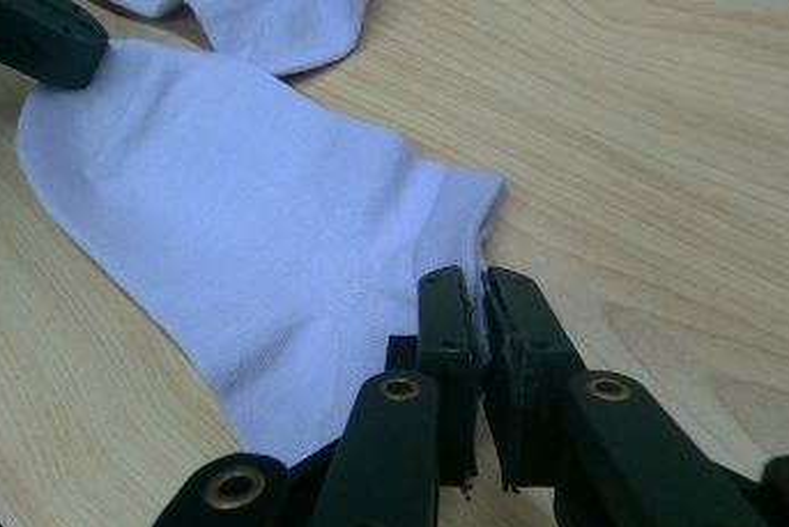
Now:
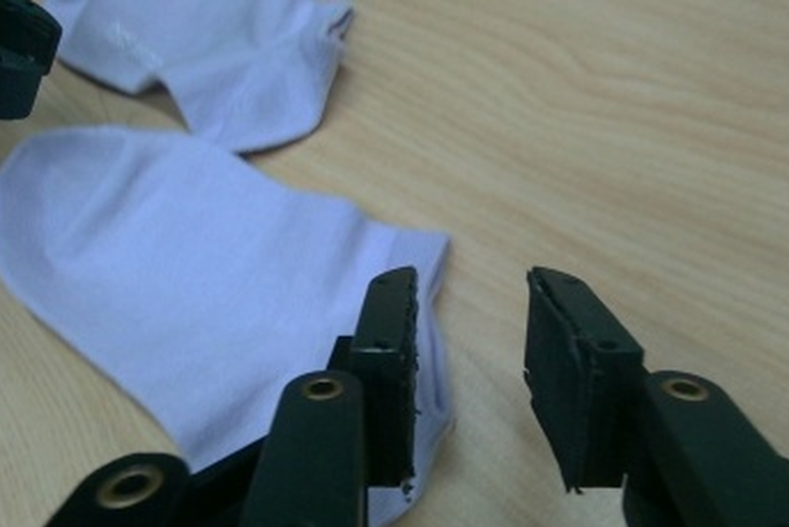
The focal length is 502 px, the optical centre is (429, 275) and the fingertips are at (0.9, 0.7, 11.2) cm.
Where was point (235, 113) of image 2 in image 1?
[266, 34]
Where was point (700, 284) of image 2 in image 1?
[785, 211]
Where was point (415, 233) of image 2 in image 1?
[467, 172]
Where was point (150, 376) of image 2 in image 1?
[180, 309]
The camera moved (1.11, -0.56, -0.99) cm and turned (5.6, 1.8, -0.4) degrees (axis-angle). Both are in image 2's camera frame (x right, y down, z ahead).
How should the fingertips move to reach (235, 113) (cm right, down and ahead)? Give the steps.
Same point in image 1: (266, 34)
Lens distortion: small
Corrected for the turn = (266, 34) rotated by (-5.6, -1.8, 0.4) degrees = (257, 89)
Parallax in y = 89 − 113 = -24 px
Pixels from centre = 89 − 275 = -186 px
Depth = (focal length × move down − pixels from centre × move ahead) / parallax = (502 × (-0.56) − (-186) × (-0.99)) / (-24) = (-281.12 − 184.14) / (-24) = -465.26 / (-24) = 19.4 cm
Right of the camera = (x − centre x) × depth / focal length = (235 − 429) × 19.4 / 502 = -7.5 cm
Down from the camera = (y − centre y) × depth / focal length = (113 − 275) × 19.4 / 502 = -6.3 cm
Offset = (right, down, depth) − fingertips = (-7.5, -6.3, 19.4) − (0.9, 0.7, 11.2) = (-8.4, -7.0, 8.2) cm
Between the fingers? no
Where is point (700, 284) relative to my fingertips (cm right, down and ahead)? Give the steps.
Same point in image 1: (785, 211)
Lens distortion: small
Corrected for the turn = (785, 211) rotated by (-5.6, -1.8, 0.4) degrees = (760, 264)
Parallax in x = 760 − 700 = 60 px
Pixels from centre = 760 − 429 = 331 px
Depth = (focal length × move right − pixels from centre × move ahead) / parallax = (502 × 1.11 − 331 × (-0.99)) / 60 = (557.22 − (-327.69)) / 60 = 884.91 / 60 = 14.7 cm
Right of the camera = (x − centre x) × depth / focal length = (700 − 429) × 14.7 / 502 = 7.9 cm
Down from the camera = (y − centre y) × depth / focal length = (284 − 275) × 14.7 / 502 = 0.3 cm
Offset = (right, down, depth) − fingertips = (7.9, 0.3, 14.7) − (0.9, 0.7, 11.2) = (7.0, -0.4, 3.5) cm
Between the fingers? no
